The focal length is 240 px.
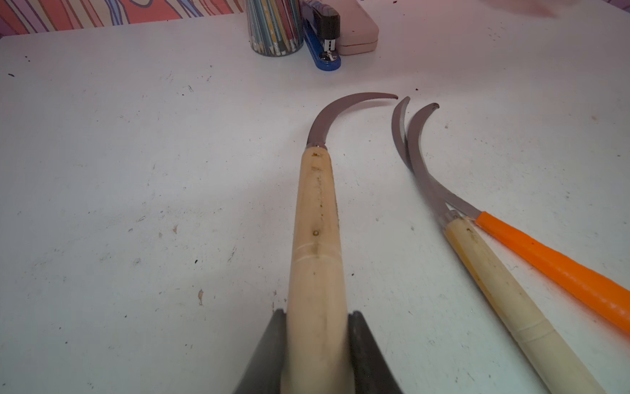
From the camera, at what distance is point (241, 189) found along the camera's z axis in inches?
9.21

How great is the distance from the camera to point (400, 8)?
45.2 centimetres

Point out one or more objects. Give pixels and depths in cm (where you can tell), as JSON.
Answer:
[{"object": "pencil cup", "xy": [273, 16], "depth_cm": 31.8}, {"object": "table", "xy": [117, 163], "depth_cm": 24.9}, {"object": "whole curved blade", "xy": [340, 106], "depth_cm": 29.3}, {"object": "held sickle", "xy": [315, 216]}, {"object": "orange-handled sickle", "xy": [571, 275], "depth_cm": 18.1}]

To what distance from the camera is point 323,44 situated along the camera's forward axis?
0.33m

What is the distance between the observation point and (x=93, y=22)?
0.42 meters

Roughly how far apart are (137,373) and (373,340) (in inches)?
6.86

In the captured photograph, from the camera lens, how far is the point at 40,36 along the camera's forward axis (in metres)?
0.38

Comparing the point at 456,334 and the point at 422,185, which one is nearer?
the point at 456,334

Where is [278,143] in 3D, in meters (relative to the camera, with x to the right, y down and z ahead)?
(-0.040, -0.057, 0.266)

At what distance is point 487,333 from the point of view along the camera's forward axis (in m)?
0.17

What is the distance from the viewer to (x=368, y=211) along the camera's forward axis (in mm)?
223

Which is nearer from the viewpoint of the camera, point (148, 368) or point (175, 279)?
point (148, 368)

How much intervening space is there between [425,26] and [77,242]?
0.55m

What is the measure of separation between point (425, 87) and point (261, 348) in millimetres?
351

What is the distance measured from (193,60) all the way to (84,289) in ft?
1.01

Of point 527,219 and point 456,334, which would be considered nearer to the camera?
point 456,334

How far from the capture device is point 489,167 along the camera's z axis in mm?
251

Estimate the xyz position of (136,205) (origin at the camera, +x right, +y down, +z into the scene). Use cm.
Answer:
(-16.7, 0.7, 22.4)
